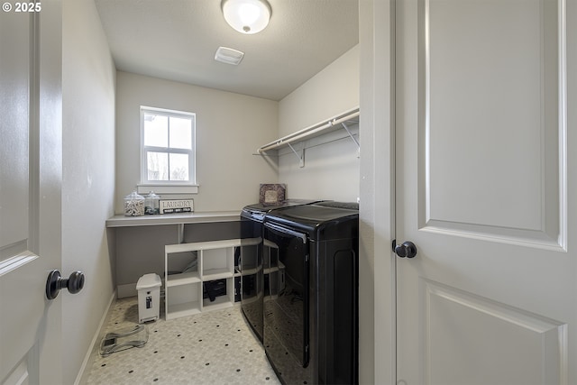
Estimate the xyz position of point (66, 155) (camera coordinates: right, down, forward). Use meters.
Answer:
(-1.11, -0.19, 1.16)

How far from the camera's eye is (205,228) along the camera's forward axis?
2.91 m

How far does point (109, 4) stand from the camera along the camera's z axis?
1.61 metres

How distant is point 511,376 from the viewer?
0.70m

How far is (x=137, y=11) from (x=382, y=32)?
5.74 feet

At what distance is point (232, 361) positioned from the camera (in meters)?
1.62

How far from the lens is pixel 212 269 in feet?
8.18

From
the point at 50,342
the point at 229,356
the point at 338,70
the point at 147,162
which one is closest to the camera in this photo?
the point at 50,342

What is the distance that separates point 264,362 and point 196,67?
272 cm

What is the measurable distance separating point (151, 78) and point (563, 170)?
10.8 ft

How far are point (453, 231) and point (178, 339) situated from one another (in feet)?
6.80

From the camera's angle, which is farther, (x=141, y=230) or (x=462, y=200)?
(x=141, y=230)

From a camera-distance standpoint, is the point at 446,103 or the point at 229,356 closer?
the point at 446,103

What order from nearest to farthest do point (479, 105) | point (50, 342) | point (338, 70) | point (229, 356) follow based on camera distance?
point (50, 342)
point (479, 105)
point (229, 356)
point (338, 70)

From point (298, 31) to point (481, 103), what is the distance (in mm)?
1611

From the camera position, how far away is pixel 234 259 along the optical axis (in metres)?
2.44

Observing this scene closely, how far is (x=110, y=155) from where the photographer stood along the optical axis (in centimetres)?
223

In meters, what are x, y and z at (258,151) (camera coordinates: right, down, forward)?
(-0.42, -0.56, 3.21)

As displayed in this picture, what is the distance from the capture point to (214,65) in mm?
2377

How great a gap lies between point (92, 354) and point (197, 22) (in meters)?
2.50

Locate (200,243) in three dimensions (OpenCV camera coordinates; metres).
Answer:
(-0.90, 0.53, 2.38)

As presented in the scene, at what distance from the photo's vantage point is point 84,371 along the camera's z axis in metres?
1.41
